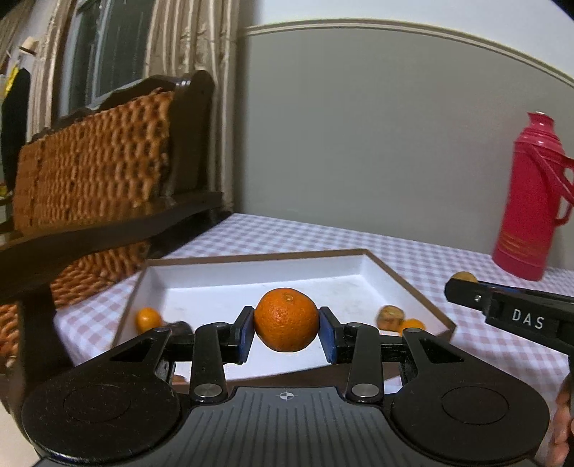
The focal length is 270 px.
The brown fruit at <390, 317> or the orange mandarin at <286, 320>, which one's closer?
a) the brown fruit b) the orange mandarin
b) the orange mandarin
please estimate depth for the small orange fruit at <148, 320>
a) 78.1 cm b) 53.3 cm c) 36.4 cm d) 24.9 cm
d) 24.9 cm
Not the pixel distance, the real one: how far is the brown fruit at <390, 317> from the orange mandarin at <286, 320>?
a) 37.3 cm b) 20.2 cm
b) 20.2 cm
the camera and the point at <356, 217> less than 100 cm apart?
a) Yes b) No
a) Yes
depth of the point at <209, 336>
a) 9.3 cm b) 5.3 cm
a) 9.3 cm
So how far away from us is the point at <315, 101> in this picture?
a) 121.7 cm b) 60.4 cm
b) 60.4 cm
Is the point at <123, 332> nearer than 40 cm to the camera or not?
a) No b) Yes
b) Yes
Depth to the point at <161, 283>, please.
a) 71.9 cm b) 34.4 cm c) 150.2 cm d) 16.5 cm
b) 34.4 cm
